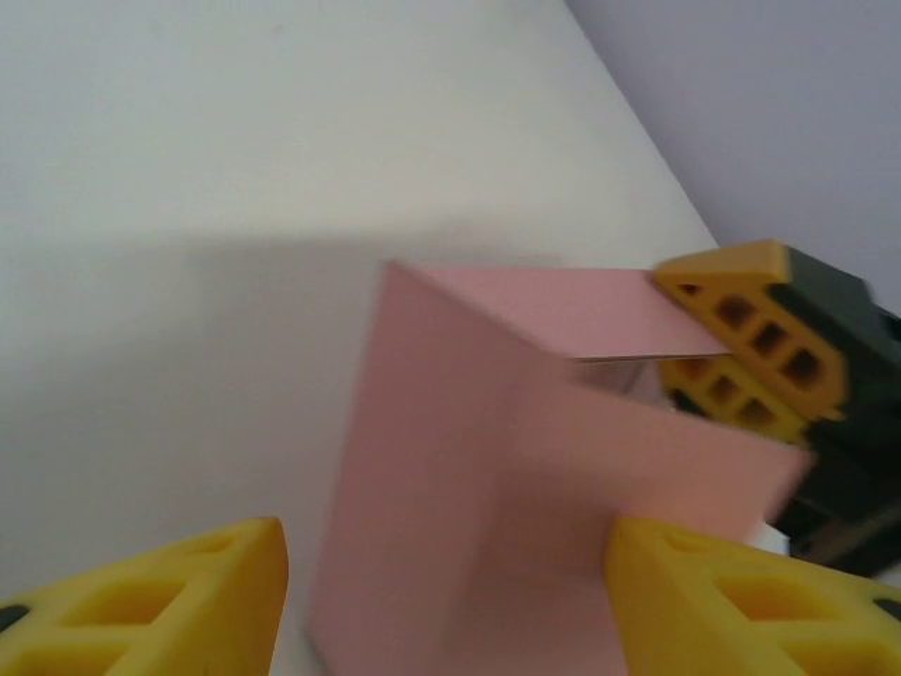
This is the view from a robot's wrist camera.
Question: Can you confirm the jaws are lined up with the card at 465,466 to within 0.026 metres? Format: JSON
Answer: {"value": true}

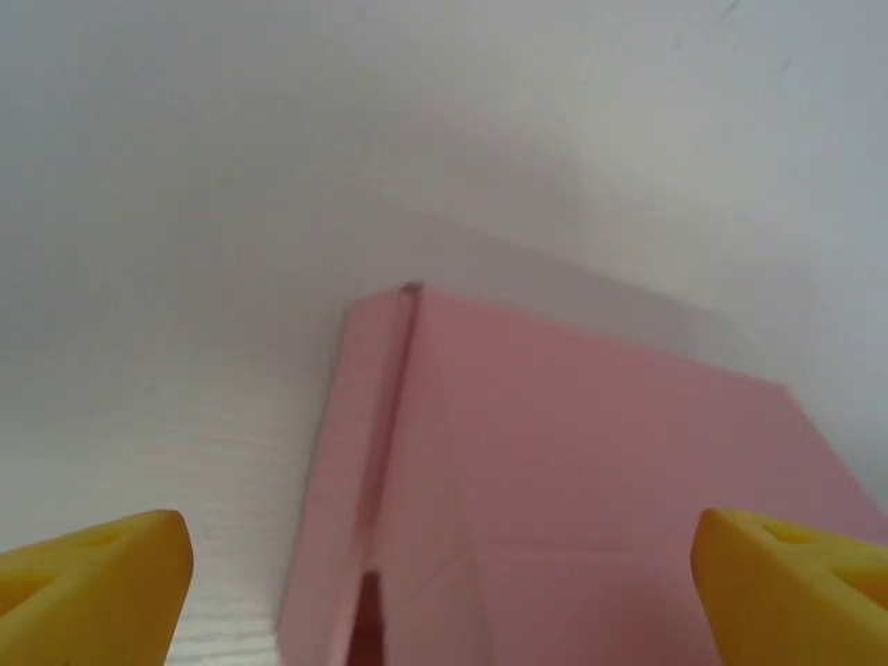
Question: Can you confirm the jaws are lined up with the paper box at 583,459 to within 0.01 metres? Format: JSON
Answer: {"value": false}

